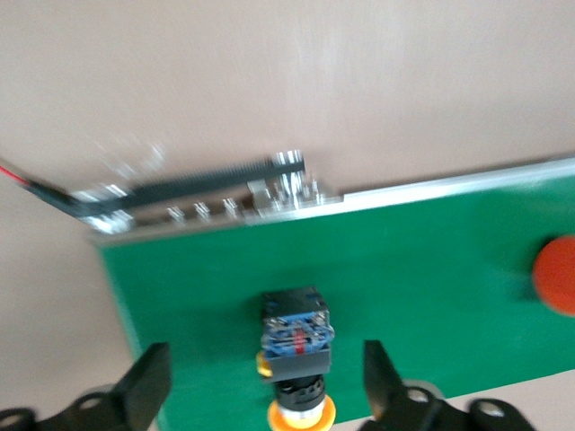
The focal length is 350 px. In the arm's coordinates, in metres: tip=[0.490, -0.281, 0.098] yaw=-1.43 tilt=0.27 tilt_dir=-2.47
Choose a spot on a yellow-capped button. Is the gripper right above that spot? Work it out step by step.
Yellow-capped button: pixel (296, 350)
Where the gripper would land: (265, 329)
Offset right in the picture ≈ 0.015 m
Offset up in the picture ≈ -0.013 m
Picture right, in the arm's axes = (cos(yaw), sin(yaw)) = (cos(-1.43), sin(-1.43)) = (0.140, -0.990)
Picture up, in the arm's axes = (-sin(yaw), cos(yaw)) = (0.990, 0.140)
Move = offset right · picture right + offset up · picture up = 0.015 · (0.140, -0.990) + (-0.013) · (0.990, 0.140) = (-0.011, -0.017) m
Target = tip + move = (0.490, -0.281) + (-0.011, -0.017) = (0.479, -0.298) m
Distance to move = √((-0.011)² + (-0.017)²) = 0.02025 m
Lined up (within 0.02 m)? 0.02025 ≥ 0.02, so no
